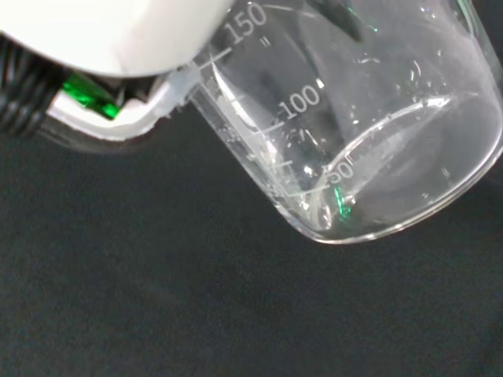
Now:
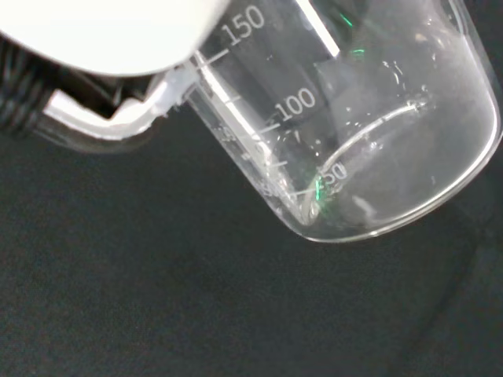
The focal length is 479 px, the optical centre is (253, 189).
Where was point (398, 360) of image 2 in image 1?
[470, 372]
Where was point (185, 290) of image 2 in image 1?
[224, 306]
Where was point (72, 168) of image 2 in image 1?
[104, 191]
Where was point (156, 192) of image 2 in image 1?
[187, 207]
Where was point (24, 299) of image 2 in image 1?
[65, 324]
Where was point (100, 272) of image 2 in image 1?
[138, 292]
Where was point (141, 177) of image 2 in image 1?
[171, 194]
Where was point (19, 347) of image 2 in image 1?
[62, 373]
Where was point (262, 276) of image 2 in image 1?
[304, 287]
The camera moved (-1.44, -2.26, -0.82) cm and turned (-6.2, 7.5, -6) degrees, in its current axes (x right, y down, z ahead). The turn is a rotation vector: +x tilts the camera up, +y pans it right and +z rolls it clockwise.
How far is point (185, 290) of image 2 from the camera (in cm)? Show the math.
Same point in image 1: (224, 306)
Lens distortion: small
With the camera's turn undone = (224, 306) rotated by (6.2, -7.5, 6) degrees = (152, 247)
Disparity in y = 247 - 290 = -43 px
Pixels from centre = 247 - 189 = 58 px
Depth = (focal length * move down - pixels from centre * move ahead) / disparity = (479 * (-2.26) - 58 * (-0.82)) / (-43) = (-1082.54 - (-47.56)) / (-43) = -1034.98 / (-43) = 24.1 cm
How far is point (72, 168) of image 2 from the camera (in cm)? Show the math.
Same point in image 1: (104, 191)
Lens distortion: small
With the camera's turn undone = (104, 191) rotated by (6.2, -7.5, 6) degrees = (34, 118)
Disparity in y = 118 - 168 = -50 px
Pixels from centre = 118 - 189 = -71 px
Depth = (focal length * move down - pixels from centre * move ahead) / disparity = (479 * (-2.26) - (-71) * (-0.82)) / (-50) = (-1082.54 - 58.22) / (-50) = -1140.76 / (-50) = 22.8 cm
